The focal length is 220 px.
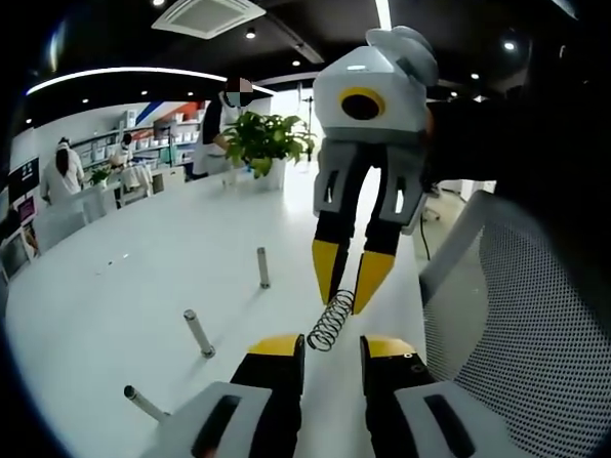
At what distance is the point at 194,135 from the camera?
148.92 inches

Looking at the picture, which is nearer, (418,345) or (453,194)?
(418,345)

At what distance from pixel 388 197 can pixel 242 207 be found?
0.57m

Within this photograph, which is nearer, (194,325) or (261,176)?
(194,325)

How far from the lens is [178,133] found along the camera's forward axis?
3.43m

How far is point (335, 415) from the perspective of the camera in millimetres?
124

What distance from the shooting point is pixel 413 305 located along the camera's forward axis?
245 mm

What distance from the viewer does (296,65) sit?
10.925 feet

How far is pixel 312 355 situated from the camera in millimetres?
187

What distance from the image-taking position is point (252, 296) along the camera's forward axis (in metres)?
0.27

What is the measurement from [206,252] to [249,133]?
508mm

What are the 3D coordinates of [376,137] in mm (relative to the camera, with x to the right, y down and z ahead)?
(51, -68, 142)

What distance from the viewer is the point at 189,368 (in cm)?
15.9

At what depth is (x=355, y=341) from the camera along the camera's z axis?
200 mm

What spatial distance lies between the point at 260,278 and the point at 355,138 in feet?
0.71

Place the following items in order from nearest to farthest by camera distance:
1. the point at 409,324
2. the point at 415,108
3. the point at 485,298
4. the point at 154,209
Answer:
the point at 415,108, the point at 485,298, the point at 409,324, the point at 154,209

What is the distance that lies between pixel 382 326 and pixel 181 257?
0.36 metres

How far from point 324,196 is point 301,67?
15.032ft

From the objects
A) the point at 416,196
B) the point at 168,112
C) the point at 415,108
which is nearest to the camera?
the point at 415,108

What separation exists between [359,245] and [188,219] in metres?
0.47

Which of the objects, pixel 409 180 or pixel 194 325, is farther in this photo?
pixel 194 325

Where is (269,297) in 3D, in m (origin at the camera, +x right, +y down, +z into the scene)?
(-0.048, 0.089, 0.270)

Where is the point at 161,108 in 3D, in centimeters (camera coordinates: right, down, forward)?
(-289.6, -241.8, 308.0)
